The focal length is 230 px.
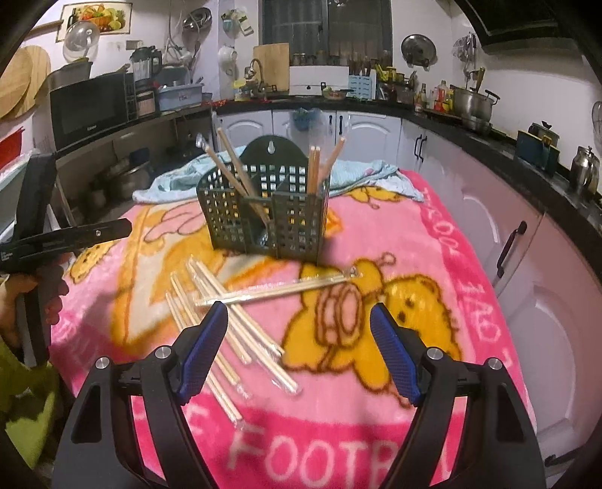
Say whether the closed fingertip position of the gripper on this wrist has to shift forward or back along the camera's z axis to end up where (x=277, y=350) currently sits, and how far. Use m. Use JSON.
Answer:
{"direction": "forward", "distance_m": 0.089}

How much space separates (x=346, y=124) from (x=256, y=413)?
145.9 cm

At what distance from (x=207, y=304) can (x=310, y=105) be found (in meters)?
1.37

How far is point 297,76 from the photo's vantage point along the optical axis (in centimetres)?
155.5

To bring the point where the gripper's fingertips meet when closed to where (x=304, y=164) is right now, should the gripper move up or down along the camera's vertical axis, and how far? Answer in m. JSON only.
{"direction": "up", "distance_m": 0.153}

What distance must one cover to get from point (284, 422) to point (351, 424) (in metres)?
0.06

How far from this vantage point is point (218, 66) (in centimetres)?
133.3

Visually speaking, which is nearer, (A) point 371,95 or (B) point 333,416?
(B) point 333,416

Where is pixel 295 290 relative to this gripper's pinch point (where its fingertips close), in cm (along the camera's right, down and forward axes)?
(-0.6, 1.6, 15.1)

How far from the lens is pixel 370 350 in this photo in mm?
217

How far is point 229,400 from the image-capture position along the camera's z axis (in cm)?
17.0

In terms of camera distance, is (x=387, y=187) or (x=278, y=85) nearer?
(x=387, y=187)

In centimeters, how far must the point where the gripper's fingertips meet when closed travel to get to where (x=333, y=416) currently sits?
12.2

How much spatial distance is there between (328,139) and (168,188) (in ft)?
3.58

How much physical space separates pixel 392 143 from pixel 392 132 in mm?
69

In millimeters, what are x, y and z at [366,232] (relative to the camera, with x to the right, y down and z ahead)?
(115, -26, 384)

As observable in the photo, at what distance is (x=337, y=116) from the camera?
48.88 inches

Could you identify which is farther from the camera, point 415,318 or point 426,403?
point 415,318

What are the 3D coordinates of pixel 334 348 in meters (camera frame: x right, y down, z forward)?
(0.037, 0.105, 0.221)

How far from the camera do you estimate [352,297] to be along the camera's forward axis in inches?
10.85

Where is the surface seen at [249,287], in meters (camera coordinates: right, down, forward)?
(-0.063, 0.052, 0.287)

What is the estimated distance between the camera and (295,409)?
170mm

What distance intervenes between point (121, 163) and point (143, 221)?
2.481ft

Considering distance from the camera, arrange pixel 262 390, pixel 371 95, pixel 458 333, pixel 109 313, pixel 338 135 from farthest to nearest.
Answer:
pixel 371 95
pixel 338 135
pixel 109 313
pixel 458 333
pixel 262 390

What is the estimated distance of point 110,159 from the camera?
3.102 feet

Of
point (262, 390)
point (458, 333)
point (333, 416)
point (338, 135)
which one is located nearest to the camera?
point (333, 416)

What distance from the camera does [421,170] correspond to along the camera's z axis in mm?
885
